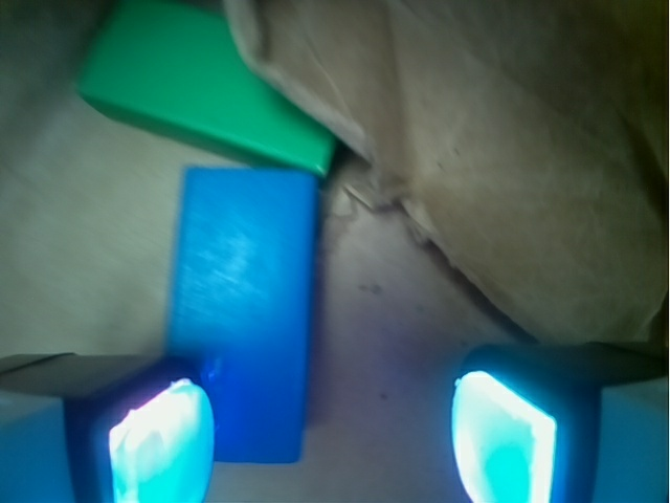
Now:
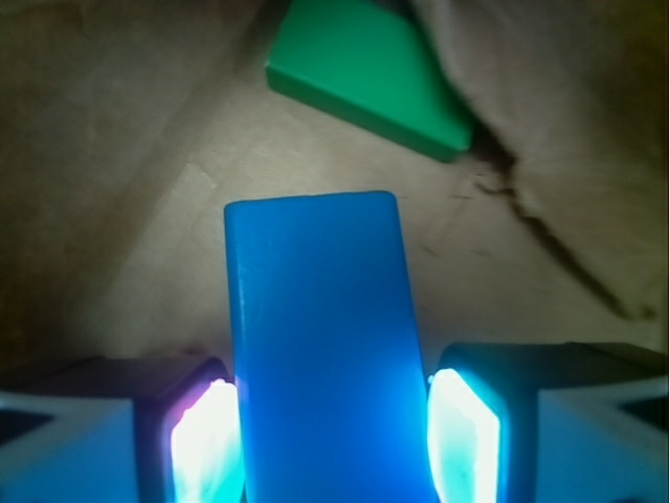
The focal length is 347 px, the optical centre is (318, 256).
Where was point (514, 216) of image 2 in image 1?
[410, 242]
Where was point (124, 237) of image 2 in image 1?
out of view
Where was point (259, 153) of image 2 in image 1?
[97, 168]
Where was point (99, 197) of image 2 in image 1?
out of view
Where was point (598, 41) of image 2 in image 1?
[520, 19]
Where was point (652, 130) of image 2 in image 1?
[607, 129]
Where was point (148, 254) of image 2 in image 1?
out of view
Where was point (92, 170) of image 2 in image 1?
out of view
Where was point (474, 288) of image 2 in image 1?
[359, 334]
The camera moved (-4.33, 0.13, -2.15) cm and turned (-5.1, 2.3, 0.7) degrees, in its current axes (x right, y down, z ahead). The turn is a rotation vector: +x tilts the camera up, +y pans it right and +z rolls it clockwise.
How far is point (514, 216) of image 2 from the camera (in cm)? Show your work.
Match in image 1: (410, 242)
Lens distortion: small
Corrected for the turn = (410, 242) rotated by (5.1, -2.3, -0.7) degrees = (396, 210)
Disparity in x = 396 - 514 = -118 px
Pixels from centre = 396 - 318 = 78 px
Depth = (focal length × move right - pixels from centre × move ahead) / disparity = (347 × (-4.33) - 78 × (-2.15)) / (-118) = (-1502.51 - (-167.7)) / (-118) = -1334.81 / (-118) = 11.3 cm
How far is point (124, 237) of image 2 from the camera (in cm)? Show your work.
Match in image 1: out of view, so can't triangulate
Estimated depth ≈ 9.8 cm
